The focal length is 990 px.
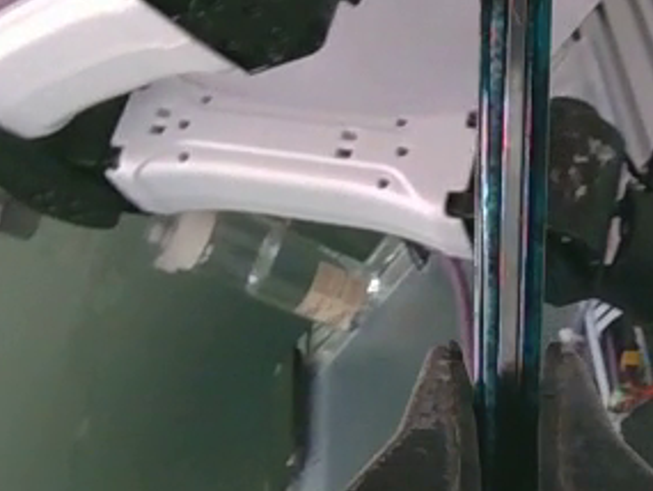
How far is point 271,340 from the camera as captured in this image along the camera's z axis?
1.099 m

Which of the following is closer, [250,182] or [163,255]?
[250,182]

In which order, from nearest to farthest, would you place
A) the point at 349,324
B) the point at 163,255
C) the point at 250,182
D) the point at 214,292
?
the point at 250,182
the point at 163,255
the point at 349,324
the point at 214,292

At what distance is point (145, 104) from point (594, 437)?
1.544 feet

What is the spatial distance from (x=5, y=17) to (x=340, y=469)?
518 millimetres

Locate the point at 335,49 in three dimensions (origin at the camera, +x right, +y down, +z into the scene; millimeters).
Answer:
(10, -156, 804)

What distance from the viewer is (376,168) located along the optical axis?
19.25 inches

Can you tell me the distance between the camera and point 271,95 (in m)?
0.832

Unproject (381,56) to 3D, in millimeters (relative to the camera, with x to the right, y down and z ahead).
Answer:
(46, -152, 806)

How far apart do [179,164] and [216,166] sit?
0.77 inches

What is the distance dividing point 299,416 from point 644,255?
54.0 centimetres

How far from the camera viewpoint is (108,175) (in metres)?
0.542

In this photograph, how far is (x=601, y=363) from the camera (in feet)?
1.892

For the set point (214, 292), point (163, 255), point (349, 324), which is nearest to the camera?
point (163, 255)

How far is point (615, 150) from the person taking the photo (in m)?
0.465

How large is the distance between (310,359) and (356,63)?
33.4 centimetres

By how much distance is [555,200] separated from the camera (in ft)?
1.487

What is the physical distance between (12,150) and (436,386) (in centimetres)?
44.2

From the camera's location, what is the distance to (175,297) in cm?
107.8

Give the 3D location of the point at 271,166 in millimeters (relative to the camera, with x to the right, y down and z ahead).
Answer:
(-25, -39, 509)

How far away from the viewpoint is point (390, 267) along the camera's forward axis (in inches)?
36.23

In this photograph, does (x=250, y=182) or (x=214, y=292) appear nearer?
(x=250, y=182)
